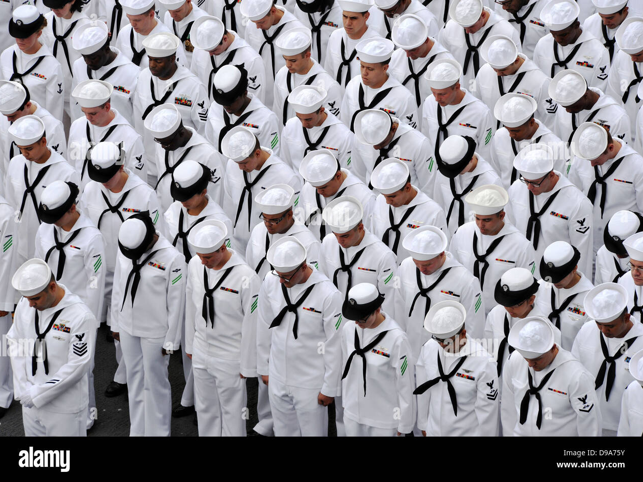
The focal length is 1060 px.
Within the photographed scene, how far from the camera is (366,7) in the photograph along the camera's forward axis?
10.2m

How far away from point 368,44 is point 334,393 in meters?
3.40

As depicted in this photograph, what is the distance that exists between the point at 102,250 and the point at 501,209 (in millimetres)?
3352

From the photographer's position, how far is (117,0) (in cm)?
1164

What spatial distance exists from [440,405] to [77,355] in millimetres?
2744

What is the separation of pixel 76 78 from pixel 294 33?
2.43 metres

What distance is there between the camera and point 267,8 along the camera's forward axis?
10469 millimetres

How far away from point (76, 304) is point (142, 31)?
3947mm

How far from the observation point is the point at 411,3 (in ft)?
34.9

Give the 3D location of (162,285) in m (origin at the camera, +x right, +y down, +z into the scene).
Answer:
(-1.30, 0.37, 8.66)

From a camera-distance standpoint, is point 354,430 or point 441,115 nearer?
point 354,430

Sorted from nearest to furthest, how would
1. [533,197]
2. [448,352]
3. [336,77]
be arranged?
[448,352]
[533,197]
[336,77]

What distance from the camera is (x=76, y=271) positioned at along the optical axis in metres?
8.98

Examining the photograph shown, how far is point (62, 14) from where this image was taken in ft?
37.3

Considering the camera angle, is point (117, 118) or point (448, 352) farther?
point (117, 118)

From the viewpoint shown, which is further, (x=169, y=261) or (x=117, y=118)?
(x=117, y=118)

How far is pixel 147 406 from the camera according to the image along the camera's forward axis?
8844mm

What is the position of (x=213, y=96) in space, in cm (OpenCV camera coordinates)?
(-102, -136, 995)

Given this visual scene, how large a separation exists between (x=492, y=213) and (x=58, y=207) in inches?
140

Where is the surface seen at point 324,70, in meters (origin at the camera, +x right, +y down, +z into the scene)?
(0.02, -1.67, 10.36)

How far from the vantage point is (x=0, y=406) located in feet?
31.1

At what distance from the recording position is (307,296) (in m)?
8.00

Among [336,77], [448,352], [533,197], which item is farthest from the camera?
[336,77]
